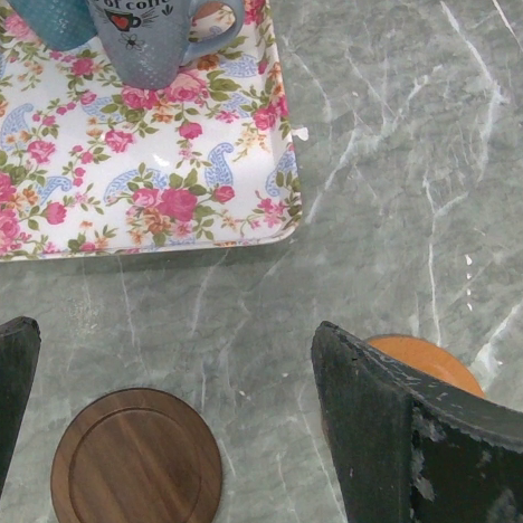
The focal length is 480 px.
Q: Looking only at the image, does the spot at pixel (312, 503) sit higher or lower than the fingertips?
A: Lower.
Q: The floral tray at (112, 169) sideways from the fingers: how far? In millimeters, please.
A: 49 millimeters to the left.
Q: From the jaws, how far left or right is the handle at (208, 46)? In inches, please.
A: 0.6 inches to the right.
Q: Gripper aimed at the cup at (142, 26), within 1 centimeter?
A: No.
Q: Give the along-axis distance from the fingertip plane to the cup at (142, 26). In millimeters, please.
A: About 206 millimeters.
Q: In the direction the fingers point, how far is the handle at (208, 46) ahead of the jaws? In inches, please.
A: About 9.2 inches.
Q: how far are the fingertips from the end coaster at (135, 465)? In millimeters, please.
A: About 138 millimeters.
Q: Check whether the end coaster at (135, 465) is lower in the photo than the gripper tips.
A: Yes.
